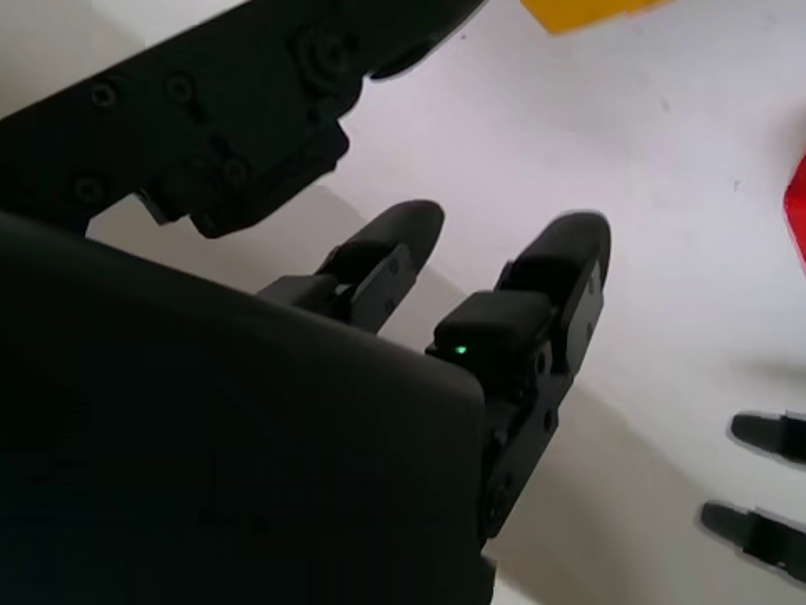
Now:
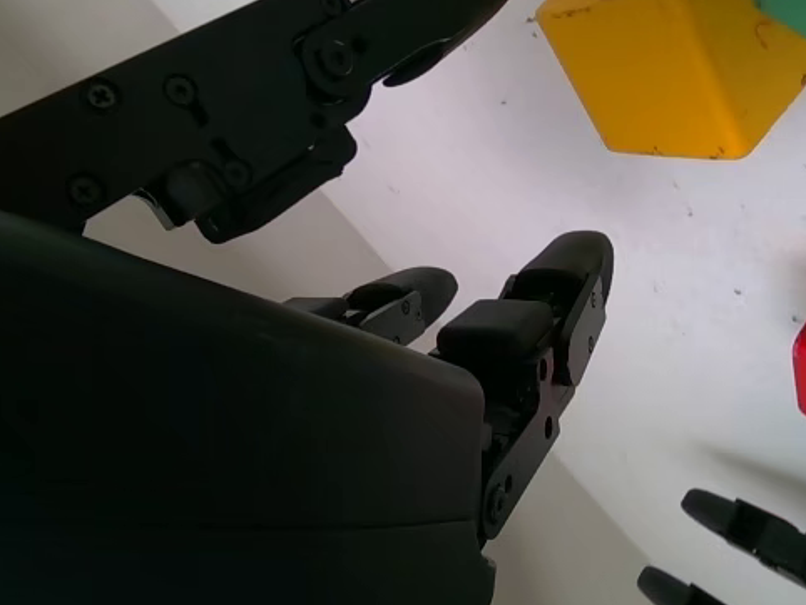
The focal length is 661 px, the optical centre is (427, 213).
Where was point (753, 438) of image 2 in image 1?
[783, 337]
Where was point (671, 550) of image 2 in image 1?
[734, 480]
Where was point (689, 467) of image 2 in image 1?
[728, 386]
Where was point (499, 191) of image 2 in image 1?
[476, 136]
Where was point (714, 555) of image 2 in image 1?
[776, 474]
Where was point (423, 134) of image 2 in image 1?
[390, 96]
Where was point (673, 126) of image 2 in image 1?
out of view
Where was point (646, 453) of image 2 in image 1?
[685, 382]
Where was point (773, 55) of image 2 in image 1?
out of view
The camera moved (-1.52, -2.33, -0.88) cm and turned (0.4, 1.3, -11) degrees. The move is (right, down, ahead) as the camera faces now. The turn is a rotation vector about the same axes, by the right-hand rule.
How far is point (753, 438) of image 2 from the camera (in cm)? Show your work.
In image 1: (783, 337)
Lens distortion: small
Corrected for the turn = (783, 337) rotated by (-0.4, -1.3, 11) degrees = (734, 404)
Parallax in y = 404 - 438 = -34 px
Pixels from centre = 404 - 213 = 191 px
Depth = (focal length × move down - pixels from centre × move ahead) / parallax = (661 × (-2.33) - 191 × (-0.88)) / (-34) = (-1540.13 - (-168.08)) / (-34) = -1372.05 / (-34) = 40.4 cm
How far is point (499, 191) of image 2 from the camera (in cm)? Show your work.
In image 1: (476, 136)
Lens distortion: small
Corrected for the turn = (476, 136) rotated by (-0.4, -1.3, 11) degrees = (474, 150)
Parallax in y = 150 - 191 = -41 px
Pixels from centre = 150 - 213 = -63 px
Depth = (focal length × move down - pixels from centre × move ahead) / parallax = (661 × (-2.33) - (-63) × (-0.88)) / (-41) = (-1540.13 - 55.44) / (-41) = -1595.57 / (-41) = 38.9 cm
